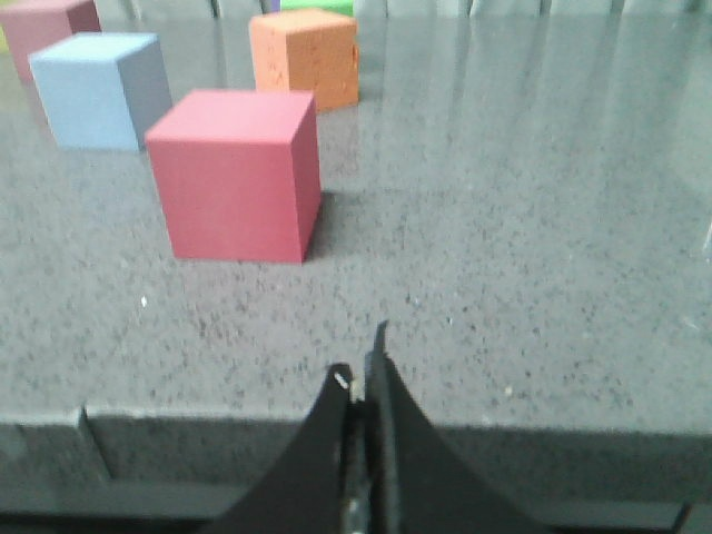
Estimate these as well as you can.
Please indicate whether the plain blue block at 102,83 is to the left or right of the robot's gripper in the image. left
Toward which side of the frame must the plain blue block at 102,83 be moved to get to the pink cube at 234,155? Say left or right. right
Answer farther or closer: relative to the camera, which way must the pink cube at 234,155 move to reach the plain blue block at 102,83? farther
